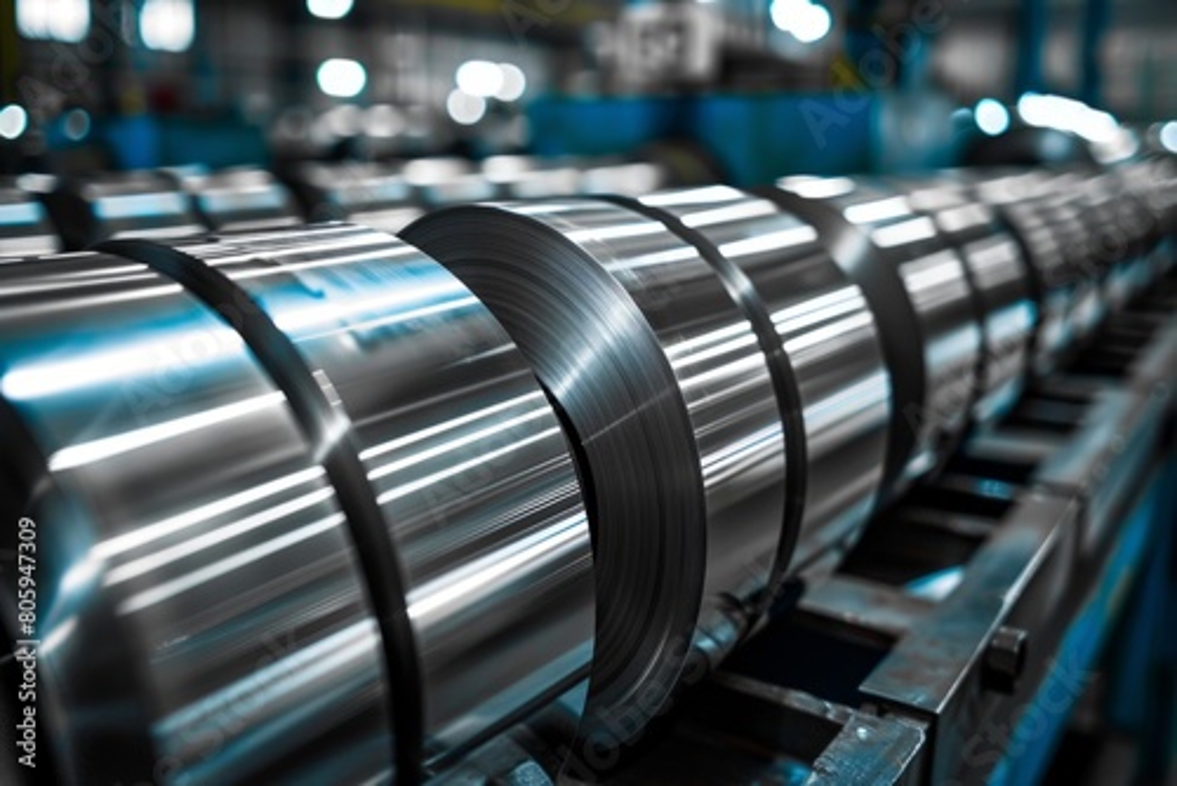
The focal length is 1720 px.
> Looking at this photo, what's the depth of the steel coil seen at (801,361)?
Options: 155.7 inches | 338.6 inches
155.7 inches
